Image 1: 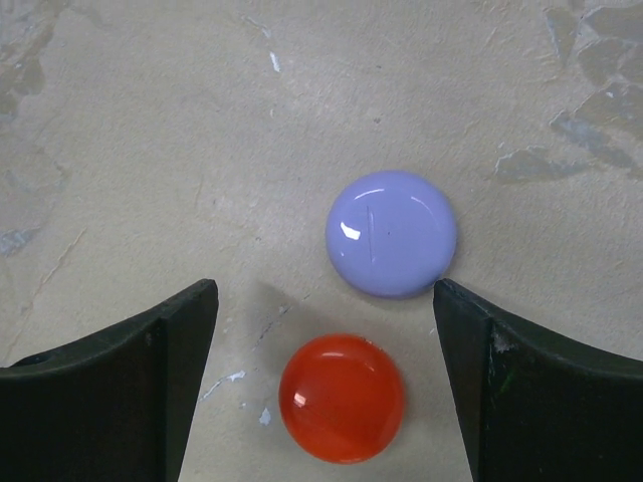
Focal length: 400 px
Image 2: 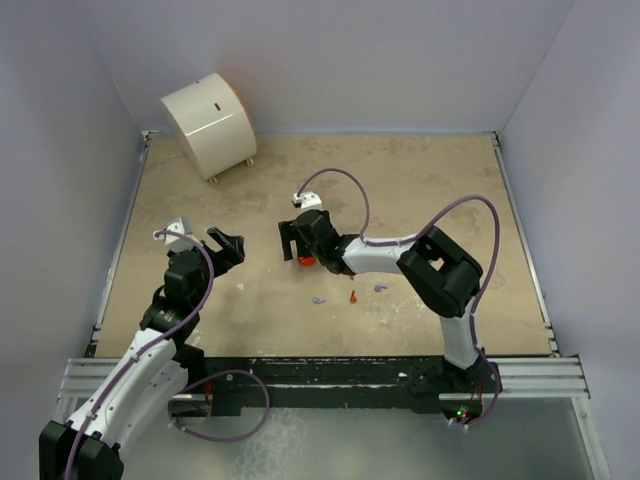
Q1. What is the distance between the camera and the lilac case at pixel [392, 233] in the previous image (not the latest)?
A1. around 14.8 cm

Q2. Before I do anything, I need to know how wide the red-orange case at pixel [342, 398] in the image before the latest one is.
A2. around 4.8 cm

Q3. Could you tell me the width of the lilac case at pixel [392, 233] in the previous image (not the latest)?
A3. around 5.0 cm

